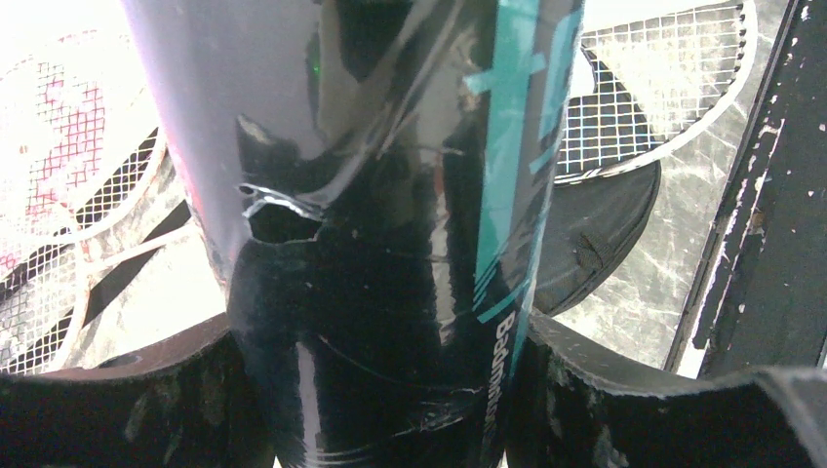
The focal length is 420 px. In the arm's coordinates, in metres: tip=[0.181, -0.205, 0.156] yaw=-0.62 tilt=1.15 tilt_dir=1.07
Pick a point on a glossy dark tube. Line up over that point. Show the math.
Glossy dark tube: at (360, 114)
Spot straight below the gripper: (395, 286)
Offset right in the picture: about 0.025 m (as if seen from straight overhead; perspective puts the point's pixel left of the landing spot)
Offset up in the picture: about 0.008 m
Picture right, in the arm's axes = (cos(yaw), sin(yaw)) = (cos(-0.62), sin(-0.62)) = (0.814, -0.581)
Picture up, in the arm's axes = (-sin(yaw), cos(yaw)) = (0.581, 0.814)
Move = offset right * picture right + offset up * picture up = 0.025 * (0.814, -0.581) + 0.008 * (0.581, 0.814) = (0.025, -0.008) m
Target = tip + move = (0.181, -0.205) + (0.025, -0.008) = (0.206, -0.213) m
Length of the move = sqrt(0.025^2 + (-0.008)^2) = 0.026 m
Lined up already (within 0.02 m)? 0.026 >= 0.02, so no
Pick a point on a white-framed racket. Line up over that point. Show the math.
White-framed racket: at (661, 68)
Spot straight below the gripper: (395, 286)
Offset right in the picture: about 0.141 m
Offset up in the picture: about 0.159 m
Picture right, in the arm's axes = (cos(yaw), sin(yaw)) = (cos(-0.62), sin(-0.62)) = (0.814, -0.581)
Picture up, in the arm's axes = (-sin(yaw), cos(yaw)) = (0.581, 0.814)
Move = offset right * picture right + offset up * picture up = 0.141 * (0.814, -0.581) + 0.159 * (0.581, 0.814) = (0.207, 0.048) m
Target = tip + move = (0.181, -0.205) + (0.207, 0.048) = (0.388, -0.157) m
Length of the move = sqrt(0.207^2 + 0.048^2) = 0.212 m
Lined up already (within 0.02 m)? 0.212 >= 0.02, so no
